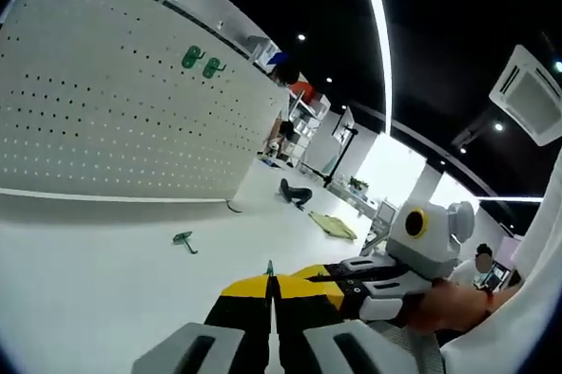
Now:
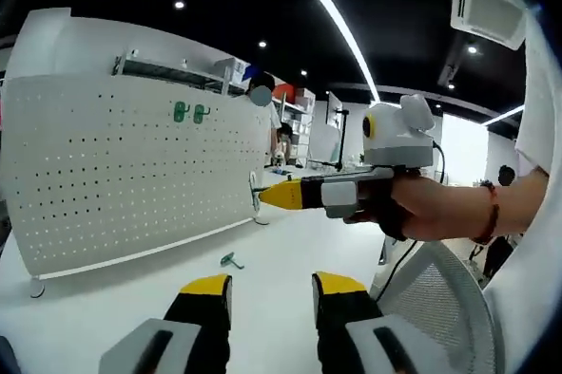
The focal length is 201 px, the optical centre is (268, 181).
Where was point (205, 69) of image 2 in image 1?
[237, 39]
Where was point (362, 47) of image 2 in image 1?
[395, 80]
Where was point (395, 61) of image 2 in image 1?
[420, 104]
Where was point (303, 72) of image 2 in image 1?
[329, 79]
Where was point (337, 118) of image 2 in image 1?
[344, 133]
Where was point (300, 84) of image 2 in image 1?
[320, 89]
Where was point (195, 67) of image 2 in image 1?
[228, 33]
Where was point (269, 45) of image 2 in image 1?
[307, 40]
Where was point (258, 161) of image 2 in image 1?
[252, 144]
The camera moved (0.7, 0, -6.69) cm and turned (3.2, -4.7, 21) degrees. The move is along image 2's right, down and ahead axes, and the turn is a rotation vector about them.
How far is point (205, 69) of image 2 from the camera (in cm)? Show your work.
Same point in image 1: (237, 39)
Lens distortion: too large to triangulate
Estimated depth ≈ 287.9 cm
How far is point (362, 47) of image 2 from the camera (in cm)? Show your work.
Same point in image 1: (395, 80)
Lens distortion: too large to triangulate
Estimated depth ≈ 268.1 cm
